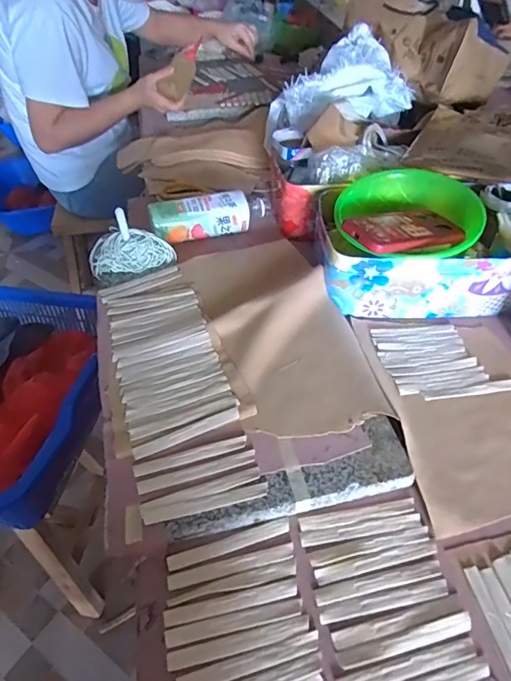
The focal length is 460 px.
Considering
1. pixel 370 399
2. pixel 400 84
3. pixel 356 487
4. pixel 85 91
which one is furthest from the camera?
pixel 85 91

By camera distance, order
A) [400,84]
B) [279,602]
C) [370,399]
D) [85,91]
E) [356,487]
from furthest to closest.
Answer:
[85,91] → [400,84] → [370,399] → [356,487] → [279,602]

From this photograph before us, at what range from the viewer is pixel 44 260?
1.920 m

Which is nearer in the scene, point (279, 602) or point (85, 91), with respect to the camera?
point (279, 602)

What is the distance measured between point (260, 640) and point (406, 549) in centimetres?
15.3

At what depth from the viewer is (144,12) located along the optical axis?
1233 millimetres

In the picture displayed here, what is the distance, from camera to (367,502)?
0.451 m

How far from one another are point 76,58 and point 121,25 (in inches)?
9.62

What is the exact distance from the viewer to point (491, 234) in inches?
24.78

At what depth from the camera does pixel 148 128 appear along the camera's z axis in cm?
111.5

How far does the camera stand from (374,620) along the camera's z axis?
38.2 centimetres

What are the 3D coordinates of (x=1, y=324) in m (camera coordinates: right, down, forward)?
(-0.489, -0.031, 0.881)

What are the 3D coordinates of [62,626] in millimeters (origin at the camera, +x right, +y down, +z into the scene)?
(-400, 591, 949)

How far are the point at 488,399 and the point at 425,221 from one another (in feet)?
0.832

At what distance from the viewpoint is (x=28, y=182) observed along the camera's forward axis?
6.506 feet

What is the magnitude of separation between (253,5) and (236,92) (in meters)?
0.488

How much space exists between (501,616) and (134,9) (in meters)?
1.462

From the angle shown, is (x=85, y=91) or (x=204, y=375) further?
(x=85, y=91)

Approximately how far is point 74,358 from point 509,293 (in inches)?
25.52

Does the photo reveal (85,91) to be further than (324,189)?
Yes

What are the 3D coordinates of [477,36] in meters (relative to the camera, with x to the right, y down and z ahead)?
(0.400, -0.549, 0.828)

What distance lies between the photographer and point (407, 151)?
75.3cm

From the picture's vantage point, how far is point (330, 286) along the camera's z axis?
62.3cm
